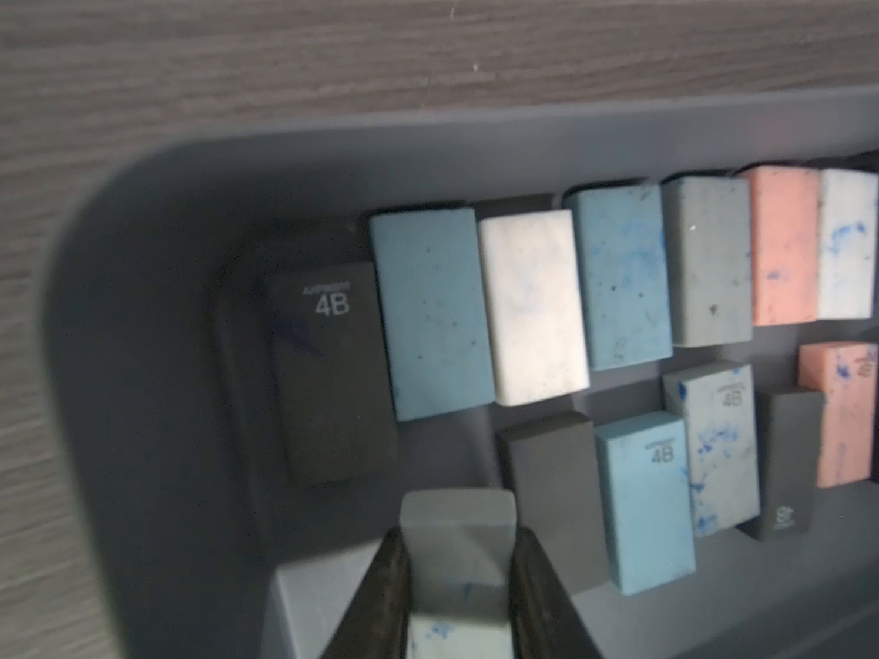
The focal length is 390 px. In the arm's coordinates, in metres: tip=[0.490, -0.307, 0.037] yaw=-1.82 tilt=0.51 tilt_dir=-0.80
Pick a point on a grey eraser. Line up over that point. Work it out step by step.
Grey eraser: pixel (456, 579)
Spot straight below the gripper: (453, 554)
Error right in the image ≈ -0.004 m
Error up in the image ≈ 0.003 m
Image right, in the arm's axes = (cos(yaw), sin(yaw)) = (cos(-1.82), sin(-1.82)) = (-0.247, -0.969)
Image up, in the arm's axes = (-sin(yaw), cos(yaw)) = (0.969, -0.247)
Move = error right × image right + error up × image up = -0.004 × (-0.247, -0.969) + 0.003 × (0.969, -0.247) = (0.004, 0.003) m
New position = tip + move = (0.490, -0.307) + (0.004, 0.003) = (0.494, -0.304) m
Length of the move = √(0.004² + 0.003²) = 0.005 m
Lined up to begin with (within 0.02 m)? 0.005 < 0.02, so yes
